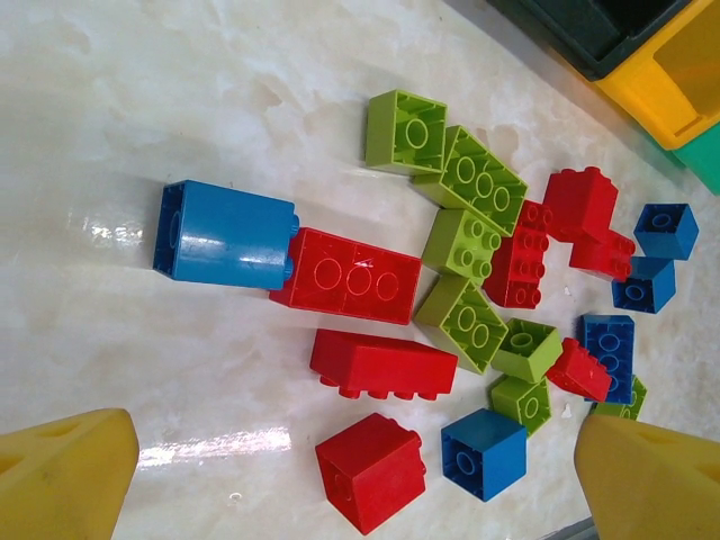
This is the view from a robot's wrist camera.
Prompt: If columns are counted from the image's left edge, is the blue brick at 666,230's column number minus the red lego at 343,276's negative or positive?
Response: positive

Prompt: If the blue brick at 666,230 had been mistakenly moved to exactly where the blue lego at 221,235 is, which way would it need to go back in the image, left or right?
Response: right

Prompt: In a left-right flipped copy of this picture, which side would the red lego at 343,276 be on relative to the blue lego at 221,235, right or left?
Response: left

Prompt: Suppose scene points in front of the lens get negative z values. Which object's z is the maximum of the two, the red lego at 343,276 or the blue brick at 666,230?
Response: the red lego

